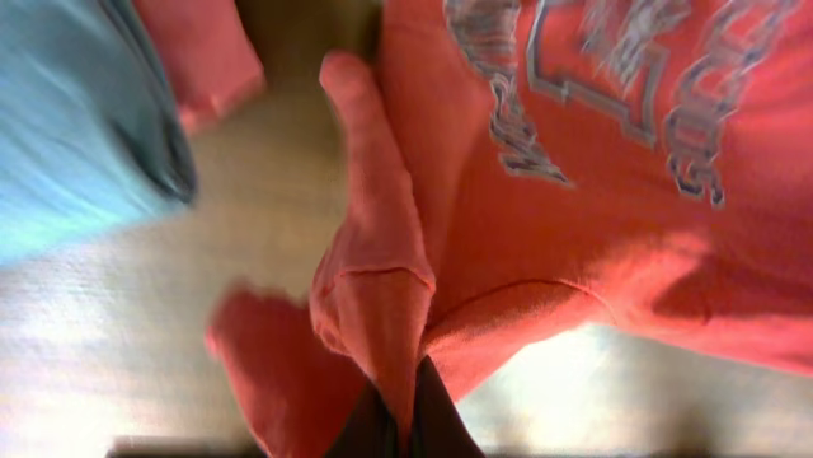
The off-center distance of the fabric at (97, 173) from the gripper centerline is 0.119 meters to the left.
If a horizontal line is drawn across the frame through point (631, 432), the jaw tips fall above it.
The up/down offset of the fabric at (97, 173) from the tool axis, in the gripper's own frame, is 0.022 meters up.
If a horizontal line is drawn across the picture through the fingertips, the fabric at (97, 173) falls above it.
